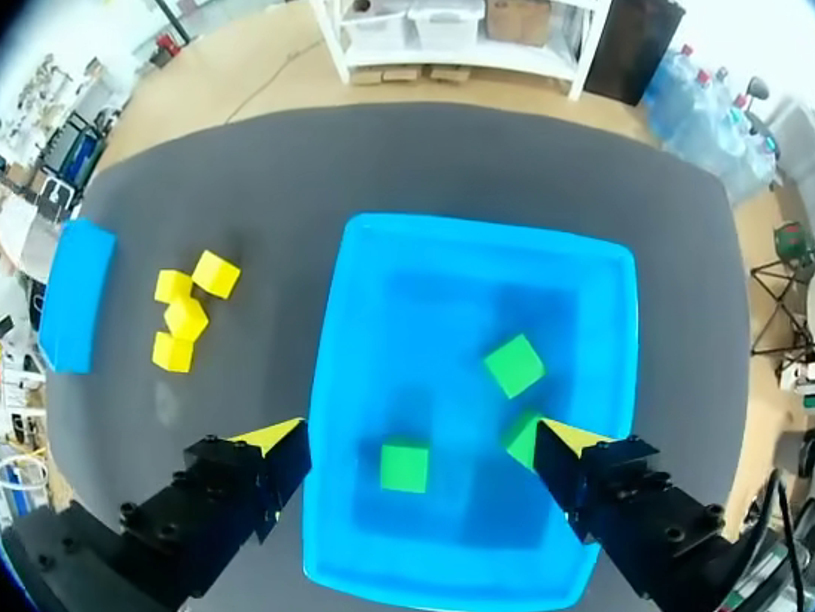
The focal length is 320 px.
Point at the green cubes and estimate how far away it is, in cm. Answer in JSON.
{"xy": [513, 365], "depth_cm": 18.3}
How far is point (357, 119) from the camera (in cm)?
27.3
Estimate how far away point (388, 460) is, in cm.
17.9
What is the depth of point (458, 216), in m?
0.24
